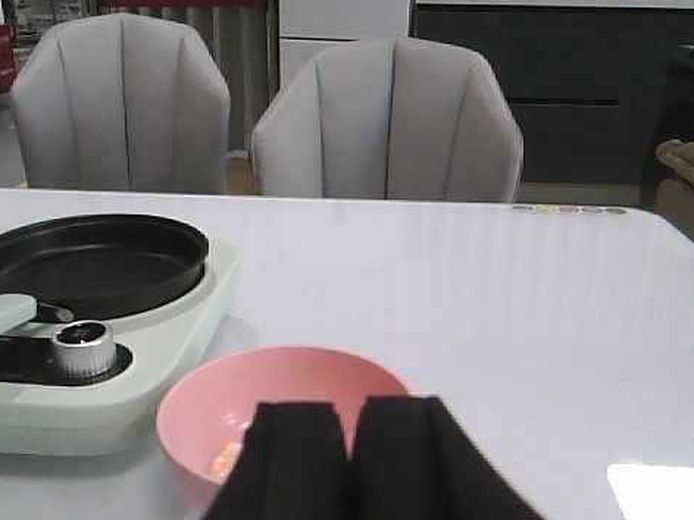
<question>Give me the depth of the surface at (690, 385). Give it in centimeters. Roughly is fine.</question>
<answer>52</answer>
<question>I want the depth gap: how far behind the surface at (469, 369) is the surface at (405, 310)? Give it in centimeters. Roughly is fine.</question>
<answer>9</answer>
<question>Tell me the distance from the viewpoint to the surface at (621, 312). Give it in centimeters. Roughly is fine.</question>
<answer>63</answer>
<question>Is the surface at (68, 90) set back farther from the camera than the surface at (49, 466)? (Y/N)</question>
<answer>Y</answer>
